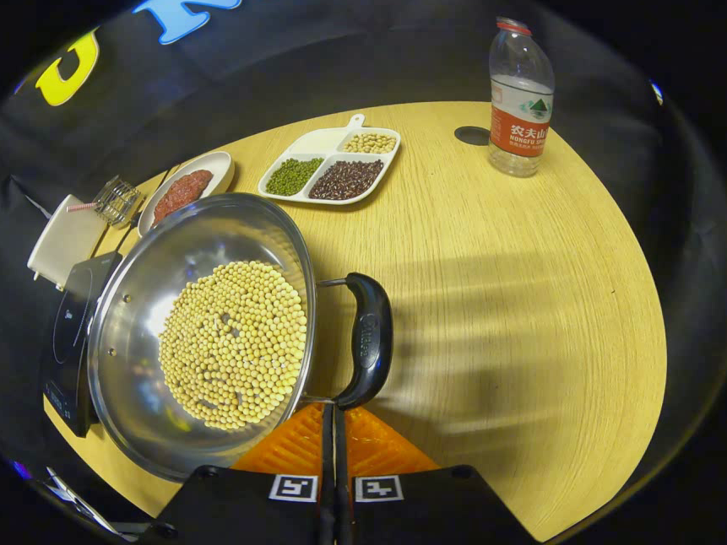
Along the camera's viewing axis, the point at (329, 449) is 8cm out.
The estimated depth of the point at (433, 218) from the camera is 24cm.
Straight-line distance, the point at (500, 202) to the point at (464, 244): 7cm.
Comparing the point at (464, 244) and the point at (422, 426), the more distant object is the point at (464, 244).
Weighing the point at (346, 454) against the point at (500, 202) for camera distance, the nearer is the point at (346, 454).
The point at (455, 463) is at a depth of 13cm.
